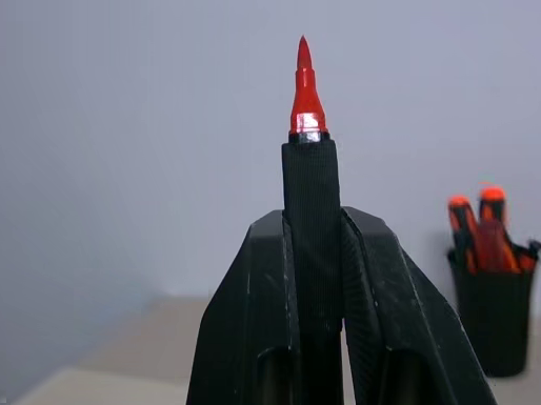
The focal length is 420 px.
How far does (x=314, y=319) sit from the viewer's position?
3.44 inches

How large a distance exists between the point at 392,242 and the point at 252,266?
0.086 ft

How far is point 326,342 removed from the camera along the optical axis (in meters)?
0.087

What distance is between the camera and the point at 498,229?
0.372 m

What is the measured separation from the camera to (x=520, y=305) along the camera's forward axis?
1.269 ft

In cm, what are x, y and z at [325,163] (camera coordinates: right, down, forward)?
(1.2, -0.9, 9.2)

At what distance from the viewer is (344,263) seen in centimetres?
8.5

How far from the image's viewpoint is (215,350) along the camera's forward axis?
0.062m

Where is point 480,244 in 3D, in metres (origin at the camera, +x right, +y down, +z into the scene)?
(0.196, 0.039, 0.386)

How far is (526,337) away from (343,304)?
0.406 m

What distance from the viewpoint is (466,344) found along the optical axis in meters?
0.061

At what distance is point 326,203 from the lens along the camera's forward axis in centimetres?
9.1

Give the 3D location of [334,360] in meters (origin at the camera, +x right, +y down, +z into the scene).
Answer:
(0.013, 0.033, 0.087)

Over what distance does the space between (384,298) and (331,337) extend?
27 mm

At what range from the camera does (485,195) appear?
40.7 centimetres
